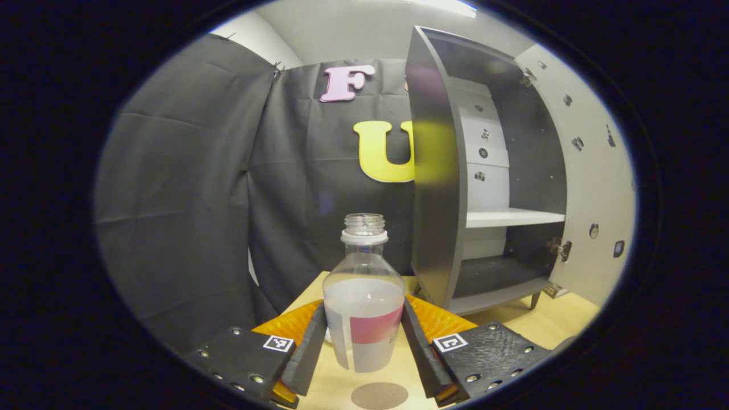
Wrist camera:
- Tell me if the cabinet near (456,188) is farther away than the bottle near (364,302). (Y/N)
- Y
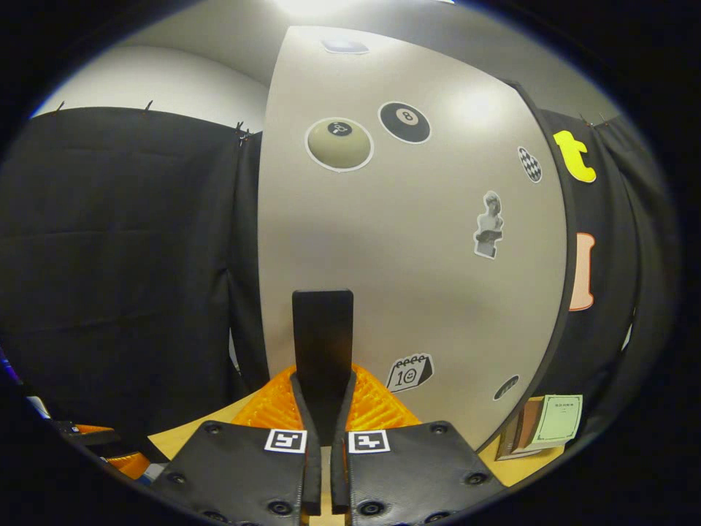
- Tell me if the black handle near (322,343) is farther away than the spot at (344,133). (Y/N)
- N
